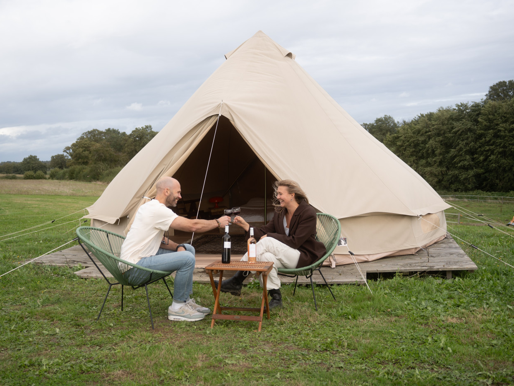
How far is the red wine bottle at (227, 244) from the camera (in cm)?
362.1
